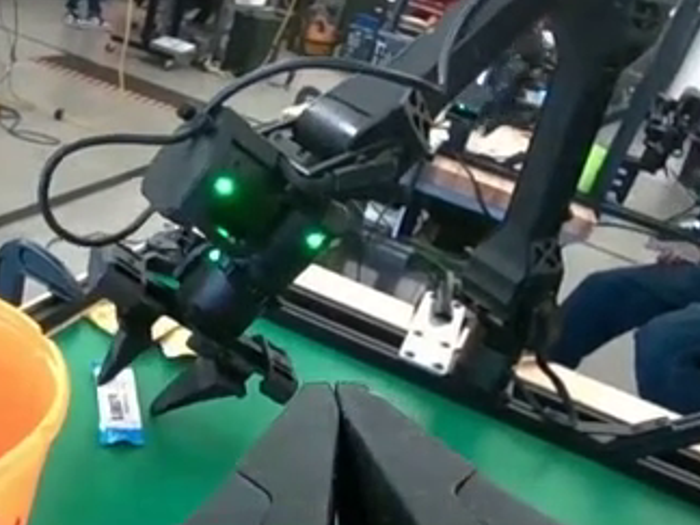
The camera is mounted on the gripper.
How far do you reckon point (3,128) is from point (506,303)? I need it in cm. About 357 centimeters
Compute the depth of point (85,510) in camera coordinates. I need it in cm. About 42 centimeters
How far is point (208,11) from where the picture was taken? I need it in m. About 5.36 meters
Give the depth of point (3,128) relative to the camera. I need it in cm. About 353 centimeters
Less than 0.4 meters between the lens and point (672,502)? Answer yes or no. No
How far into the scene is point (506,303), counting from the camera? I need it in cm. About 64 centimeters
